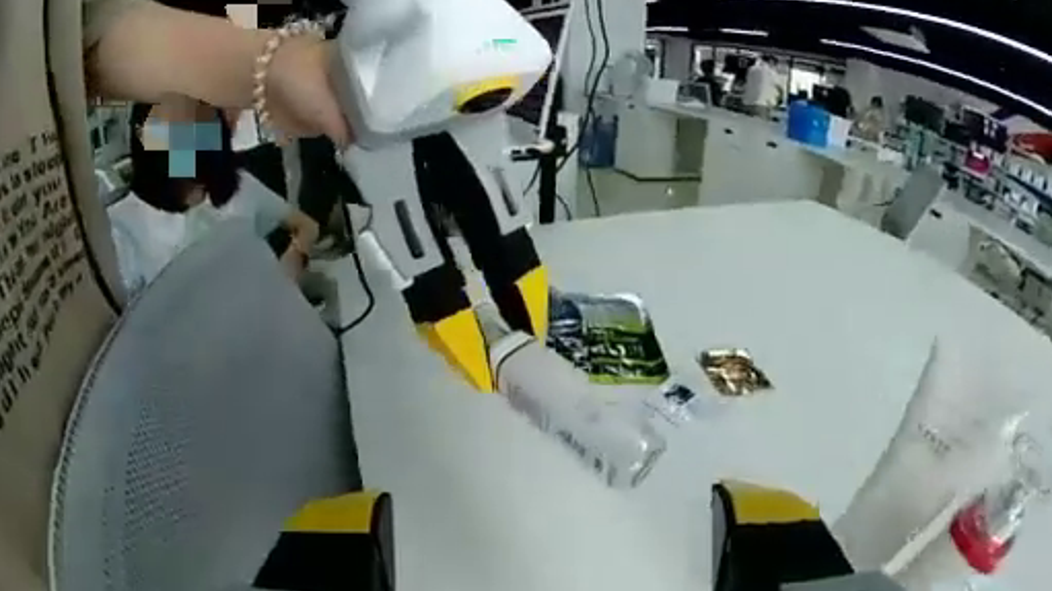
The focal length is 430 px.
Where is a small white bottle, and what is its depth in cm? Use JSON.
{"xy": [612, 437], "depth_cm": 16.9}
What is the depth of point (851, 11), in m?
3.130
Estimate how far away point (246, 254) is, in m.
0.302
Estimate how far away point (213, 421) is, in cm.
19.2
